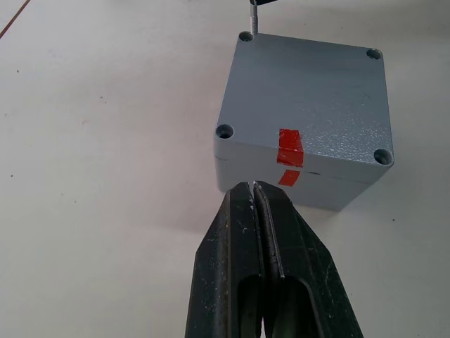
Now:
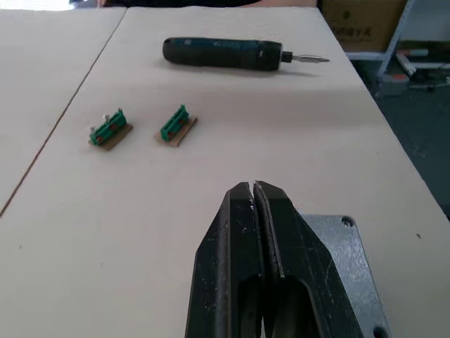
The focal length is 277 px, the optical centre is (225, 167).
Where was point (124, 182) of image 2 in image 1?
[130, 26]
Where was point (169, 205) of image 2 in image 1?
[175, 52]
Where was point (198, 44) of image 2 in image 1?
out of view
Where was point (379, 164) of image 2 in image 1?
[426, 40]
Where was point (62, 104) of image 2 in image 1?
out of view
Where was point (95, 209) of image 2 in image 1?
[97, 48]
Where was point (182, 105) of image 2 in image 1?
out of view
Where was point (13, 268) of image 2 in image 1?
[11, 91]
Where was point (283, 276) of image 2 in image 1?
on the gripper
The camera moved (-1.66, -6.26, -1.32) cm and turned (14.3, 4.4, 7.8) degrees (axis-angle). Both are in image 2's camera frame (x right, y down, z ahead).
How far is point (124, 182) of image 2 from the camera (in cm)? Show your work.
Same point in image 1: (130, 26)
Lens distortion: small
Without the rotation = (130, 26) rotated by (-14.3, -4.4, -7.8) degrees = (102, 116)
Parallax in y = 116 - 182 = -66 px
Pixels from centre = 116 - 167 = -51 px
Depth = (focal length × move down - pixels from centre × move ahead) / parallax = (277 × (-6.26) - (-51) × (-1.32)) / (-66) = (-1734.02 - 67.32) / (-66) = -1801.34 / (-66) = 27.3 cm
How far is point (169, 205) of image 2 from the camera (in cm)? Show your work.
Same point in image 1: (175, 52)
Lens distortion: small
Without the rotation = (175, 52) rotated by (-14.3, -4.4, -7.8) degrees = (147, 134)
Parallax in y = 134 - 205 = -71 px
Pixels from centre = 134 - 167 = -33 px
Depth = (focal length × move down - pixels from centre × move ahead) / parallax = (277 × (-6.26) - (-33) × (-1.32)) / (-71) = (-1734.02 - 43.56) / (-71) = -1777.58 / (-71) = 25.0 cm
